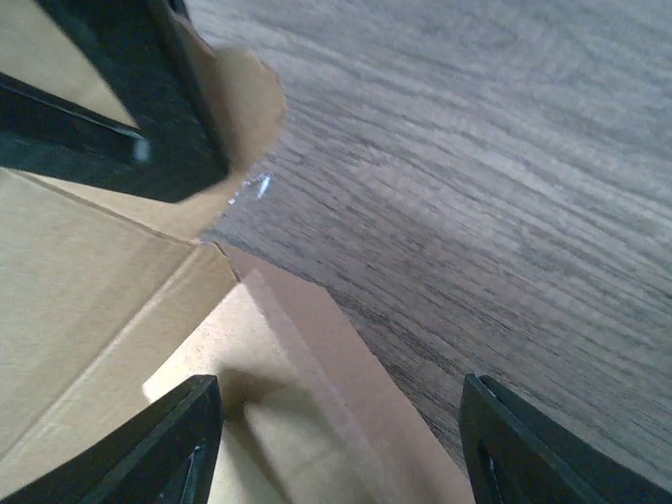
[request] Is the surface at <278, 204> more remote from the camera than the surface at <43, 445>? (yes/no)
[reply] Yes.
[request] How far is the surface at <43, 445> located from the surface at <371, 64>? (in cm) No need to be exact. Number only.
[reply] 20
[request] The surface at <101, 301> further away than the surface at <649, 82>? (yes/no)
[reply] No.
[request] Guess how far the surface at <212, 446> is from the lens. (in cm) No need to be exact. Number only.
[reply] 9
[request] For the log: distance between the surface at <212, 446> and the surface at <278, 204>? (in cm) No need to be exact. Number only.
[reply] 12
